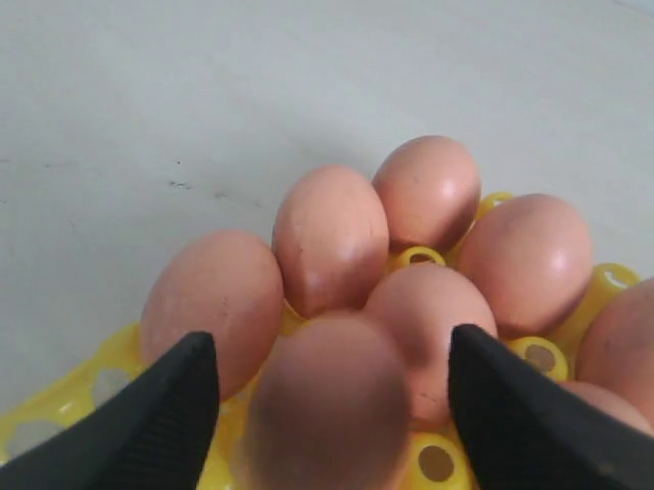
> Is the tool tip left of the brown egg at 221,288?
no
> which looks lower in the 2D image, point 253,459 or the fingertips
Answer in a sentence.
In the 2D image, point 253,459 appears lower than the fingertips.
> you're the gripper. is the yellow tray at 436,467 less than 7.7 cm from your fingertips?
yes
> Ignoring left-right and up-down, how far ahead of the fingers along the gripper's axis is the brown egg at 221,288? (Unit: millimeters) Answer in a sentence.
Moving straight along its axis, the tool tip reaches the level of the brown egg at 221,288 after 36 mm.
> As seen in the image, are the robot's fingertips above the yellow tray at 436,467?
Yes.
